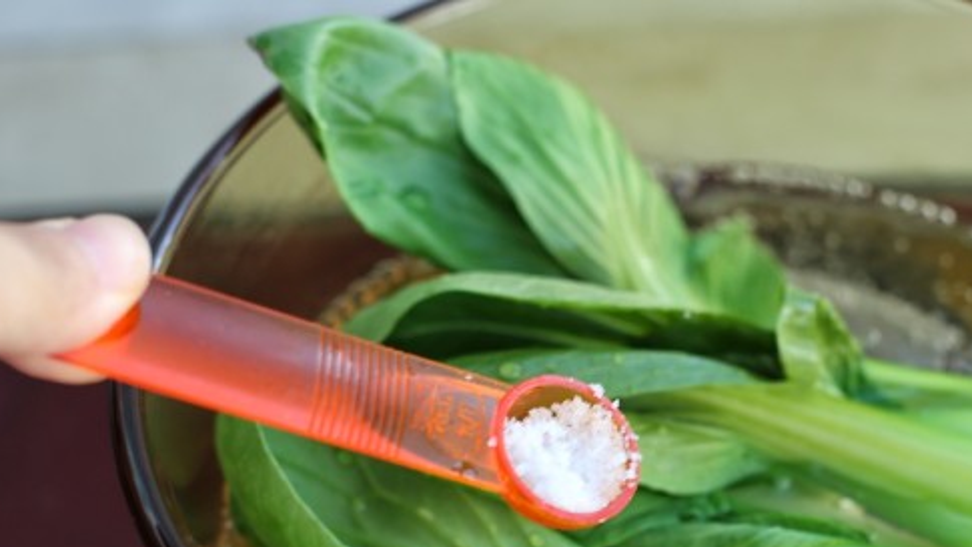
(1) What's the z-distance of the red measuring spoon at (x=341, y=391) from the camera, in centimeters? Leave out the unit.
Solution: 38.8
